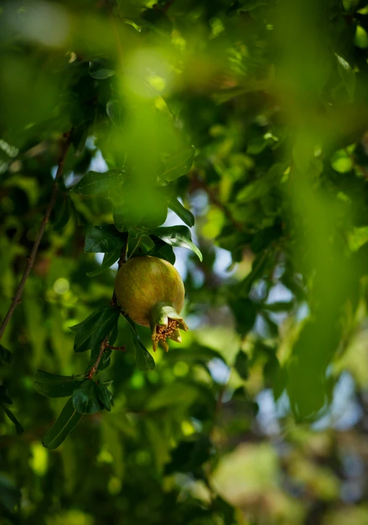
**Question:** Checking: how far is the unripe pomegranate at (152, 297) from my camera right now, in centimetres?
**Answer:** ~71.6 cm

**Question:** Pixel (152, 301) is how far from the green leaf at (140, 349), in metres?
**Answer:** ~0.044 m

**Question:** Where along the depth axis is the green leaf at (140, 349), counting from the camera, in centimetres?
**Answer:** ~72.3 cm

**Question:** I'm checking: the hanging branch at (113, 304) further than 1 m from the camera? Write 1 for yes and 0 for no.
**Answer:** 0

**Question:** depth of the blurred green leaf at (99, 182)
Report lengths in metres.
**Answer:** ~0.723 m

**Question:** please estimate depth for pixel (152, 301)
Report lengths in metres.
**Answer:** ~0.718 m

